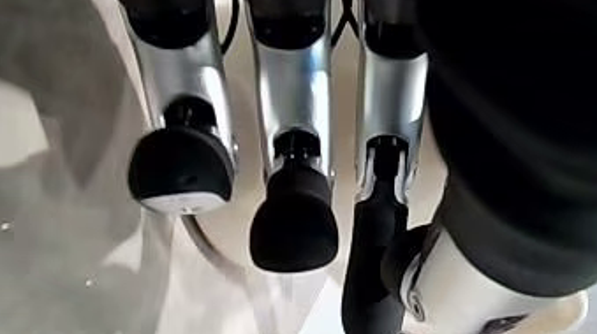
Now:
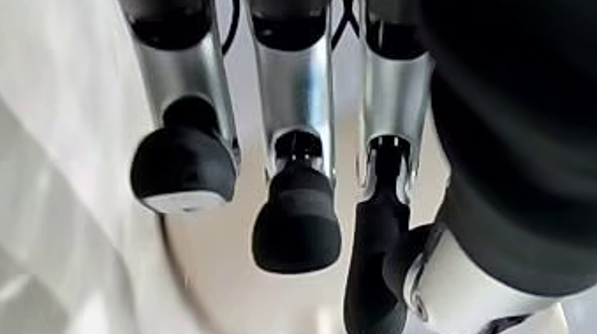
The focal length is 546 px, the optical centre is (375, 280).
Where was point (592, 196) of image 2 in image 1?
on the gripper
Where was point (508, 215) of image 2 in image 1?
on the gripper
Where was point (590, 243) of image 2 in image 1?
on the gripper
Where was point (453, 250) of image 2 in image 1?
on the gripper
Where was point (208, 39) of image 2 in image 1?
on the gripper
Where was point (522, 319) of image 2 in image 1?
on the gripper
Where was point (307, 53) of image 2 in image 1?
on the gripper
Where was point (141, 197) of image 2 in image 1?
on the gripper
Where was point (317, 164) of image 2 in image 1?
on the gripper
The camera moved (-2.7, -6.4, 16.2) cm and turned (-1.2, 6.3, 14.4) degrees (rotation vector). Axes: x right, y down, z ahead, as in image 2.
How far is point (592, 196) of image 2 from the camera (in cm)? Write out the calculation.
Same point in image 1: it moves with the camera, so can't triangulate
Depth ≈ 6.2 cm
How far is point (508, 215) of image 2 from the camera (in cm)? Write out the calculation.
Same point in image 1: it moves with the camera, so can't triangulate
Depth ≈ 6.8 cm
